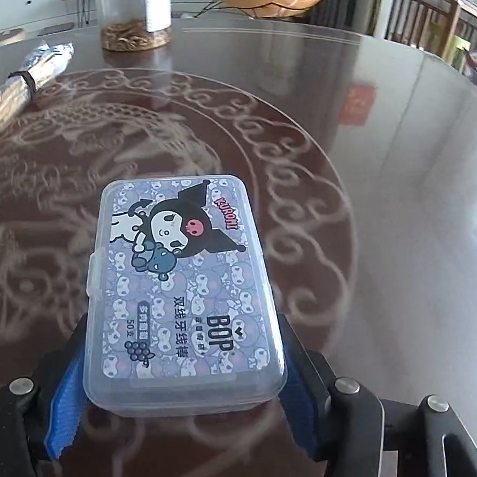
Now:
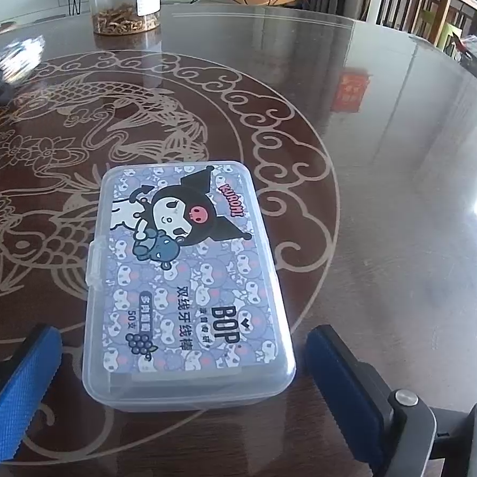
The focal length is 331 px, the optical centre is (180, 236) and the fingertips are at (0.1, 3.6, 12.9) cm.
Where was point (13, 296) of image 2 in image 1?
[16, 341]
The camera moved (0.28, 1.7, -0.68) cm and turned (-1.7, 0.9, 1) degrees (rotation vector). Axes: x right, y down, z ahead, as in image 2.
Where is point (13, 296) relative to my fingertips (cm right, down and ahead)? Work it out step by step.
In image 1: (16, 341)
Lens distortion: too large to triangulate
Depth ≈ 13.9 cm
Right of the camera ≈ -7.8 cm
Down from the camera ≈ 2.8 cm
From the fingertips = (right, down, depth) − fingertips = (-7.8, 2.8, 13.9) − (0.1, 3.6, 12.9) = (-7.9, -0.8, 1.0) cm
Would the fingertips close on that exact spot? no
